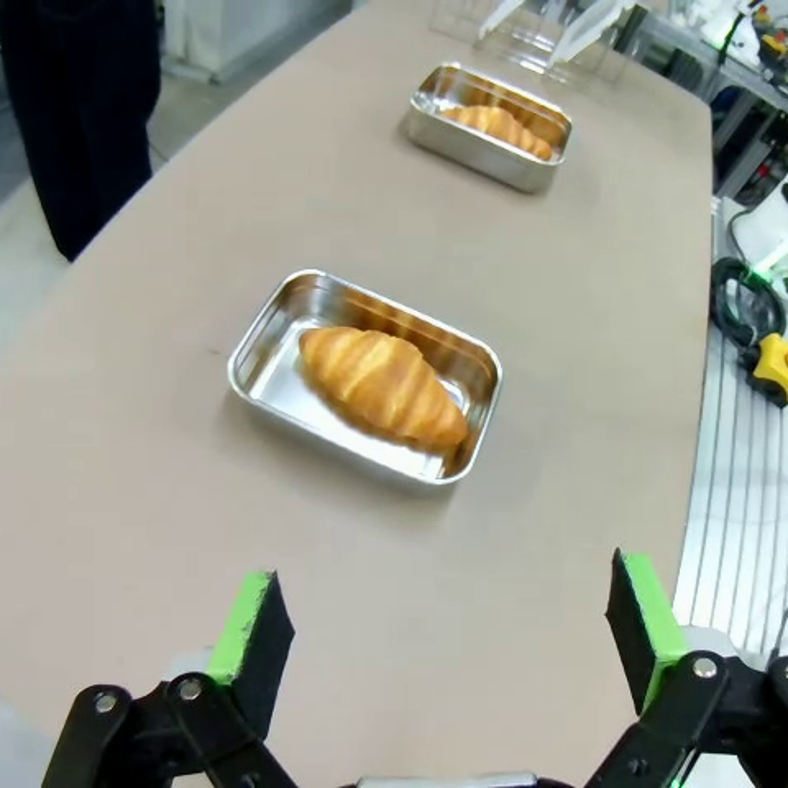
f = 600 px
What's the golden croissant at x=371, y=373's width? In inches, please. -> 3in.
I need the length of the golden croissant at x=371, y=373. In inches, please. -> 5in.
So how far away from us is the golden croissant at x=371, y=373 in this picture? In inches, please. -> 17in.
